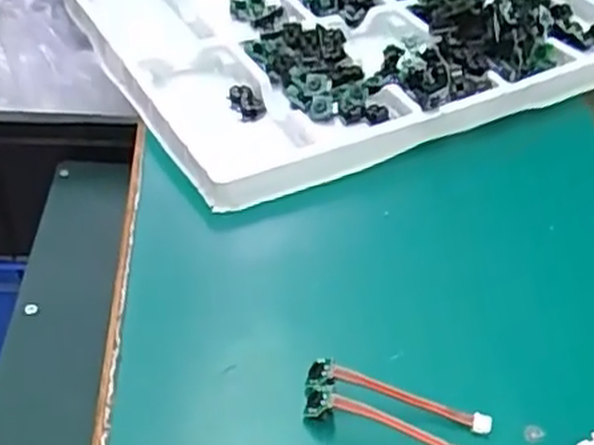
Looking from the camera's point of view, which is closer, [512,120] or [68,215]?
[512,120]

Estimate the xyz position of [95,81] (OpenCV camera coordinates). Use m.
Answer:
(-0.222, -0.153, 0.886)

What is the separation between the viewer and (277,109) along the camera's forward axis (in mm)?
508

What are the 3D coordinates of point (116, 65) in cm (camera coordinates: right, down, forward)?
(-11.5, -9.9, 51.5)

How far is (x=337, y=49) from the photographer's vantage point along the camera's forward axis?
543 millimetres

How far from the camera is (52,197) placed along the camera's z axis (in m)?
0.915

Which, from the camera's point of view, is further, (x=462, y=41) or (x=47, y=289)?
(x=47, y=289)

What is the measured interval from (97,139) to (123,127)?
40 mm

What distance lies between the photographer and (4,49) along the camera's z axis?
0.978 meters

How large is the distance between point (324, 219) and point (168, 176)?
94 mm

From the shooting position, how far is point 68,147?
2.990 ft

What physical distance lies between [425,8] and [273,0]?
11.7cm

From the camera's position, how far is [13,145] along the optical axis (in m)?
0.911

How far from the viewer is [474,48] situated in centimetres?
55.5

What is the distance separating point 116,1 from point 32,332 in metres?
0.474

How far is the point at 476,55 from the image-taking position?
0.548 metres

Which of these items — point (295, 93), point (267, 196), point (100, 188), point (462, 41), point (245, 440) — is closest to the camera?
point (245, 440)

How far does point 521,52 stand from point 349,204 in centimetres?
18.8

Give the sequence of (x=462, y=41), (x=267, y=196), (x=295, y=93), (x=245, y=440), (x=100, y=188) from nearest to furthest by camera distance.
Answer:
(x=245, y=440), (x=267, y=196), (x=295, y=93), (x=462, y=41), (x=100, y=188)

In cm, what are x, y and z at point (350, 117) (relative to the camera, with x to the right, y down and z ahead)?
(3.6, -6.7, 51.0)

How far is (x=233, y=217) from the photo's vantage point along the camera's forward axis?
443 mm

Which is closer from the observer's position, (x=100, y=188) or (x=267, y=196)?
(x=267, y=196)

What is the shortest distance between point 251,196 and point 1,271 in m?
0.698
